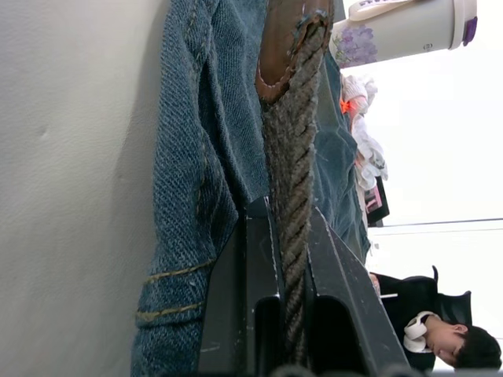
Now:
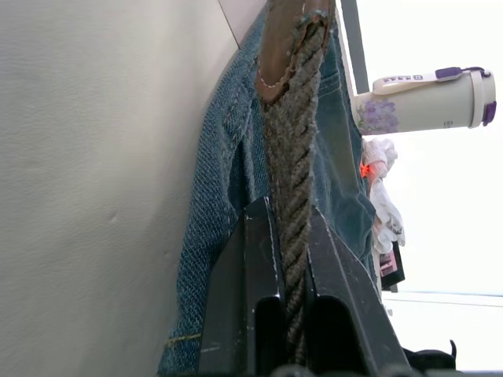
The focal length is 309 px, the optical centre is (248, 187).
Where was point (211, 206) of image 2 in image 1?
[183, 130]
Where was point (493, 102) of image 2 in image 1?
[474, 18]
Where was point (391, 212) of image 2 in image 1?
[374, 147]
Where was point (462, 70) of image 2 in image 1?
out of view
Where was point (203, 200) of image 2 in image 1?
[173, 124]
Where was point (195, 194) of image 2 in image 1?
[163, 118]
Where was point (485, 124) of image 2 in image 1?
[465, 44]
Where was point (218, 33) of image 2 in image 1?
out of view
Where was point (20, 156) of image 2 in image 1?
out of view
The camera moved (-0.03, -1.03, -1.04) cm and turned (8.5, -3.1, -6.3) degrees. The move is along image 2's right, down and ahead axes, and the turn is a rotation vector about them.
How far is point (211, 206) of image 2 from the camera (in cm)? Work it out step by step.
Same point in image 1: (183, 130)
Lens distortion: small
Without the rotation = (183, 130) rotated by (-8.5, 3.1, 6.3) degrees = (205, 171)
Shift in y = 171 - 206 = -35 px
Pixels from centre = 171 - 187 = -16 px
Depth = (focal length * move down - pixels from centre * move ahead) / shift = (309 * (-1.03) - (-16) * (-1.04)) / (-35) = (-318.27 - 16.64) / (-35) = -334.91 / (-35) = 9.6 cm
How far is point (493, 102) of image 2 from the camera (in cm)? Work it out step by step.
Same point in image 1: (474, 18)
Lens distortion: too large to triangulate
Depth by eye ~ 40.4 cm
